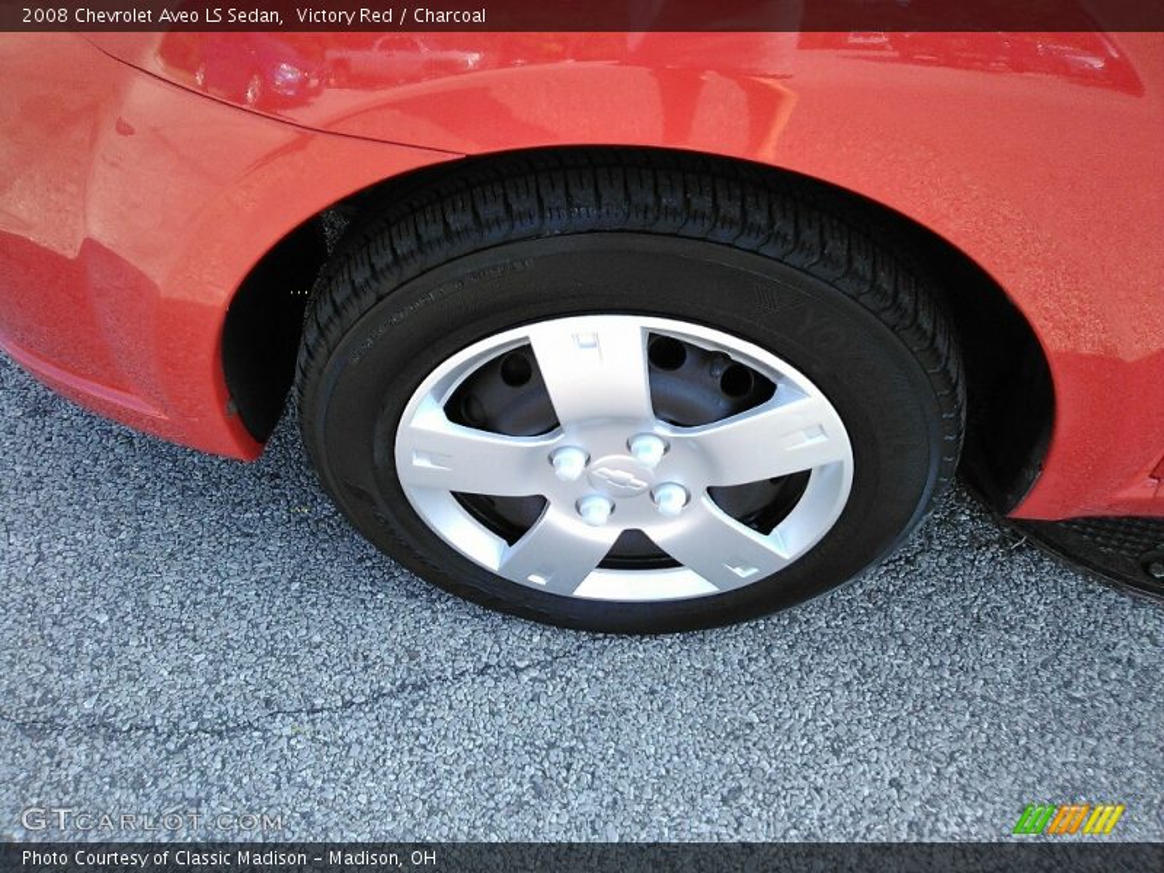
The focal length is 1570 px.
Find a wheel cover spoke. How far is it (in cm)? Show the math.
Pixel: (771, 440)
Opposite edges: (677, 440), (844, 428)
Size in pixels = sqrt((844 - 677)**2 + (440 - 428)**2) = 167 px
Actual size ~ 14.6 cm
Distance from the camera = focal length * actual size / size in pixels = 1570 * 14.6 / 167 = 137.3 cm
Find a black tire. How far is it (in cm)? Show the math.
Pixel: (636, 266)
Opposite edges: (310, 319), (956, 360)
Size in pixels = sqrt((956 - 310)**2 + (360 - 319)**2) = 647 px
Actual size ~ 53.0 cm
Distance from the camera = focal length * actual size / size in pixels = 1570 * 53.0 / 647 = 128.6 cm
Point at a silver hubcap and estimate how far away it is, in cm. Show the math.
Pixel: (623, 464)
Opposite edges: (396, 451), (850, 477)
Size in pixels = sqrt((850 - 396)**2 + (477 - 451)**2) = 455 px
Actual size ~ 40.7 cm
Distance from the camera = focal length * actual size / size in pixels = 1570 * 40.7 / 455 = 140.4 cm
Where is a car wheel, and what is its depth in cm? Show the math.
Pixel: (626, 392)
Opposite edges: (300, 374), (958, 409)
Size in pixels = sqrt((958 - 300)**2 + (409 - 374)**2) = 659 px
Actual size ~ 56.7 cm
Distance from the camera = focal length * actual size / size in pixels = 1570 * 56.7 / 659 = 135.1 cm
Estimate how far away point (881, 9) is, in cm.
114.1
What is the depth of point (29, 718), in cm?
150.8
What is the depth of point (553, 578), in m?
1.508
